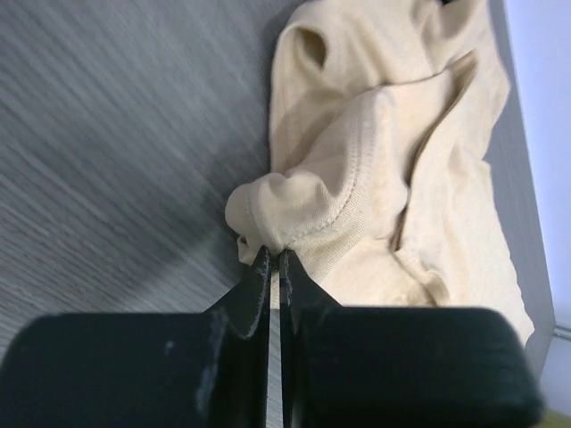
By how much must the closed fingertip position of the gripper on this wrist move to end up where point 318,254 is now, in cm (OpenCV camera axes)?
(1.7, -0.2, 0.2)

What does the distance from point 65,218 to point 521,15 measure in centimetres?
48.5

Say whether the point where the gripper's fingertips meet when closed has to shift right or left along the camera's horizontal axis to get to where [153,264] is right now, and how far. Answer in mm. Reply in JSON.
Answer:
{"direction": "left", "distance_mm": 53}

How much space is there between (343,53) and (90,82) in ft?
0.424

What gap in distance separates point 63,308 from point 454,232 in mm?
320

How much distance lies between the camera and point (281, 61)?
17.2cm

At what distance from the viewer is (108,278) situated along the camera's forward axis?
13.6 centimetres

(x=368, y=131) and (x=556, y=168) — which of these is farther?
(x=556, y=168)

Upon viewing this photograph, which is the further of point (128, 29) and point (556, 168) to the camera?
point (556, 168)

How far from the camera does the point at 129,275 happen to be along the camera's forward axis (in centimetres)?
14.2

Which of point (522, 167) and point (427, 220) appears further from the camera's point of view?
point (522, 167)

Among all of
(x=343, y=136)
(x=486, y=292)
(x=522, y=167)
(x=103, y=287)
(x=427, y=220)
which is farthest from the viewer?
(x=522, y=167)

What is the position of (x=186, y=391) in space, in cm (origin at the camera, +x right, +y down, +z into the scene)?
(-0.9, 1.5, 3.0)

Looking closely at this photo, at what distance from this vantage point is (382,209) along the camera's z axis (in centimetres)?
21.5

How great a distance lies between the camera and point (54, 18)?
11.7 cm

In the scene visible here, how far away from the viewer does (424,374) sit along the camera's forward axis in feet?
0.102

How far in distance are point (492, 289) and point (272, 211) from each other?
0.405 metres

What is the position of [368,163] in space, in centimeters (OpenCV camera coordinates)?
(3.9, -2.5, 16.4)

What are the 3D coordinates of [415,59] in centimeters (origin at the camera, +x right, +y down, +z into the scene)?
(8.6, -10.4, 23.1)

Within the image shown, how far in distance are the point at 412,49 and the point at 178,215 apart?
0.608 ft

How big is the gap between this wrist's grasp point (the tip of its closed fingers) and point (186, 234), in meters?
0.043

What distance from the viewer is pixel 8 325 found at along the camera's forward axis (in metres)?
0.116

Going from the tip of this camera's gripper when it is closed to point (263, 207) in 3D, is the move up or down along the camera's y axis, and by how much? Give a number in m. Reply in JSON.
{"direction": "up", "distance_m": 0.022}

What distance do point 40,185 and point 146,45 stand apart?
0.067 meters

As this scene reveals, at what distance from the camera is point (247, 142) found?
174 millimetres

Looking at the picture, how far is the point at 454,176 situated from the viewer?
0.317m

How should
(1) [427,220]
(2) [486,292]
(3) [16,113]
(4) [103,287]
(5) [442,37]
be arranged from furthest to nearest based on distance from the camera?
(2) [486,292], (1) [427,220], (5) [442,37], (4) [103,287], (3) [16,113]
